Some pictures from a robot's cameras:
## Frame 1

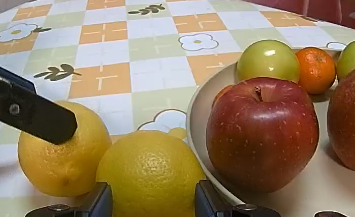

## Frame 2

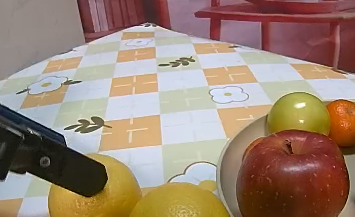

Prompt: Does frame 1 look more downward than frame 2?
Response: Yes.

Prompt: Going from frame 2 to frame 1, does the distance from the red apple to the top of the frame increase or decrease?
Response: Decrease.

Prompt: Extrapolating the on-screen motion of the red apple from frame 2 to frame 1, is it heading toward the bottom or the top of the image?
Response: The top.

